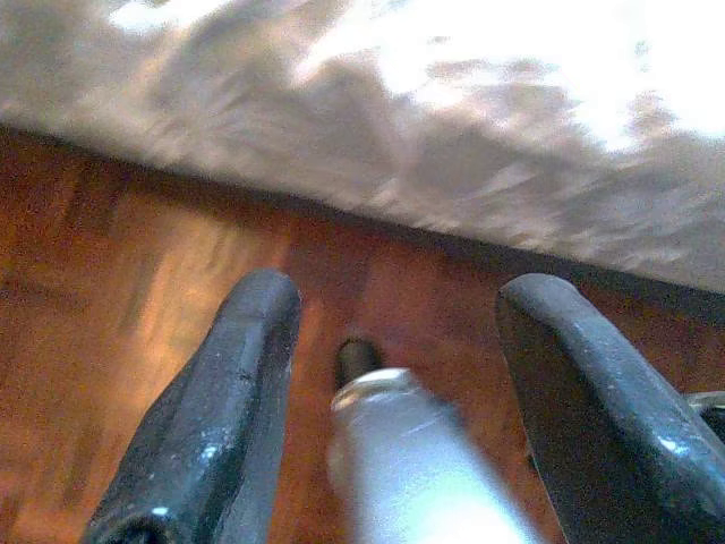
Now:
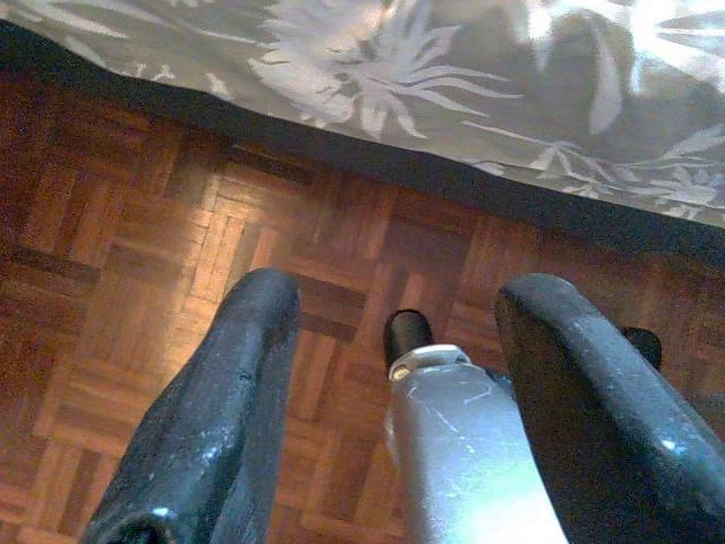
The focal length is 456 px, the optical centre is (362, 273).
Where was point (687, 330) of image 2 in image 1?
hidden
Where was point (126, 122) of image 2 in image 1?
[20, 153]
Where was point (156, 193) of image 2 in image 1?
[54, 225]
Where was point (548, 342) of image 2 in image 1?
on the gripper
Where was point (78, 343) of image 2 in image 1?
out of view
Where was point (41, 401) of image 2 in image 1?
out of view
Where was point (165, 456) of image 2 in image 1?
on the gripper
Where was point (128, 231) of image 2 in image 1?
[25, 266]
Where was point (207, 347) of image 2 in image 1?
on the gripper
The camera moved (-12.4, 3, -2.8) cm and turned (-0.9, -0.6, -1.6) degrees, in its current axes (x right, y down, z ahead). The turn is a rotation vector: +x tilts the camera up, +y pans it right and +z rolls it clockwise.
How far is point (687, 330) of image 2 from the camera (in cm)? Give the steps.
Match in image 1: hidden, so can't triangulate
Depth ≈ 68.7 cm
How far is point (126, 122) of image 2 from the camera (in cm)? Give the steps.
Match in image 1: (20, 153)
Lens distortion: small
Without the rotation = (20, 153) rotated by (0.9, 0.6, 1.6) degrees = (29, 137)
Disparity in x = 29 - 126 = -97 px
Pixels from centre = 29 - 362 = -333 px
Depth = (focal length * move right - pixels from centre * move ahead) / disparity = (456 * (-12.4) - (-333) * (-2.8)) / (-97) = (-5654.4 - 932.4) / (-97) = -6586.8 / (-97) = 67.9 cm
